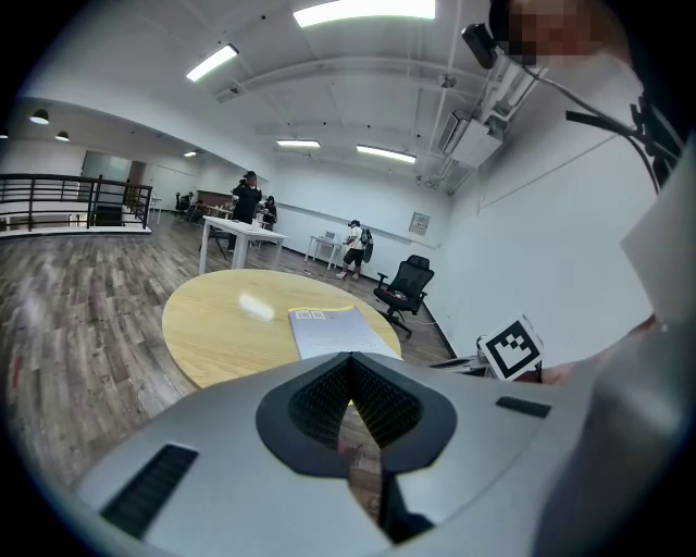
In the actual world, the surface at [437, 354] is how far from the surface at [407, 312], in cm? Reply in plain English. The straight-line distance between the surface at [437, 354] and the surface at [407, 312] is 122 centimetres.
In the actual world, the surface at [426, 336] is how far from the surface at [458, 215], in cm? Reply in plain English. The straight-line distance between the surface at [426, 336] and the surface at [458, 215] is 284 centimetres.
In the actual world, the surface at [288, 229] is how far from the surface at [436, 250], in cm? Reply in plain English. The straight-line distance between the surface at [288, 229] and the surface at [436, 250] is 463 centimetres.
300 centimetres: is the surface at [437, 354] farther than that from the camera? No
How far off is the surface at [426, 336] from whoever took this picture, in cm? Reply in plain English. The camera's distance to the surface at [426, 336] comes out to 218 centimetres.
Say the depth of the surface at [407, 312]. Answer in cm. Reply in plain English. The surface at [407, 312] appears at a camera distance of 298 centimetres.
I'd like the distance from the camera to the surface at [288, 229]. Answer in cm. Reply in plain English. The depth of the surface at [288, 229] is 523 centimetres.
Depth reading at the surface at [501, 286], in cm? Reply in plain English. Measured from the camera, the surface at [501, 286] is 134 centimetres away.
